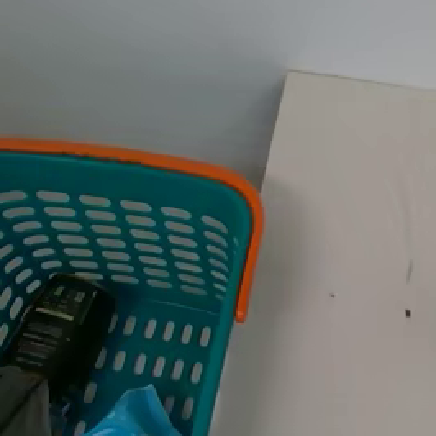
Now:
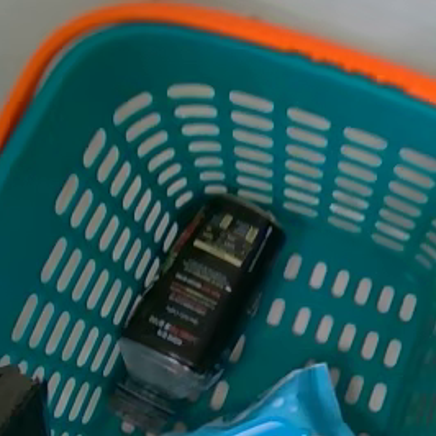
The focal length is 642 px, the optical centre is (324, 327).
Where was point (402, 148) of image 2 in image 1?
[161, 206]
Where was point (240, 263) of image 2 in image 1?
[71, 317]
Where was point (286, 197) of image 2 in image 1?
[110, 271]
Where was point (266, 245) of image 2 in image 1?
[93, 303]
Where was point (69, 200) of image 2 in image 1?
out of view
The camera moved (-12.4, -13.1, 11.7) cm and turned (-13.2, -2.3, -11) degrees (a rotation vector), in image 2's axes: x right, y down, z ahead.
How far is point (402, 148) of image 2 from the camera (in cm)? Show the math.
Same point in image 1: (161, 206)
Lens distortion: small
Without the rotation = (161, 206) rotated by (13.2, 2.3, 11) degrees = (219, 16)
Disparity in x = 219 - 402 = -183 px
Pixels from centre = 219 - 324 = -105 px
Depth = (focal length · move right - pixels from centre · move ahead) / disparity = (642 · (-12.4) - (-105) · 11.7) / (-183) = (-7960.8 - (-1228.5)) / (-183) = -6732.3 / (-183) = 36.8 cm
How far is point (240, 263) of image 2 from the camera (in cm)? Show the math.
Same point in image 1: (71, 317)
Lens distortion: small
Without the rotation = (71, 317) rotated by (13.2, 2.3, 11) degrees = (112, 120)
Disparity in y = 120 - 263 = -143 px
Pixels from centre = 120 - 327 = -207 px
Depth = (focal length · move down - pixels from centre · move ahead) / disparity = (642 · (-13.1) - (-207) · 11.7) / (-143) = (-8410.2 - (-2421.9)) / (-143) = -5988.3 / (-143) = 41.9 cm
